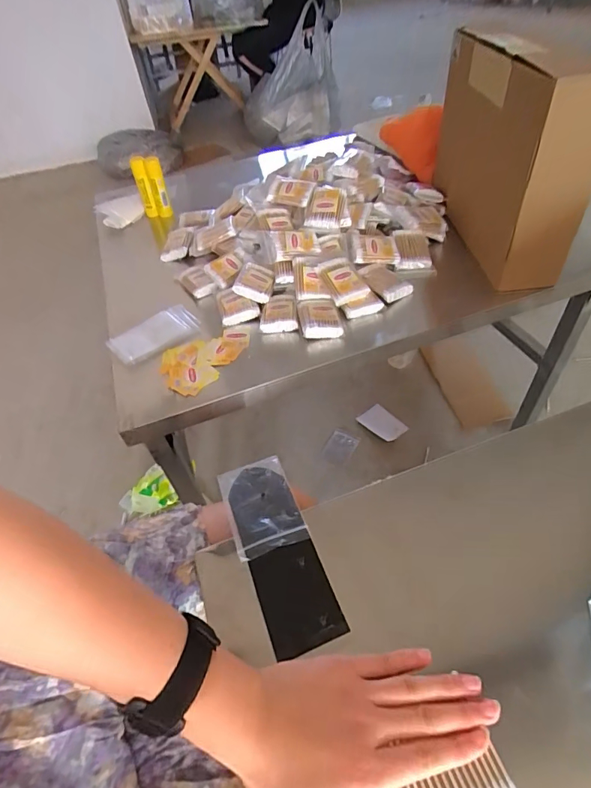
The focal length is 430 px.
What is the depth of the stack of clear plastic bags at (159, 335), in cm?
62.3
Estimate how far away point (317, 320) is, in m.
0.596
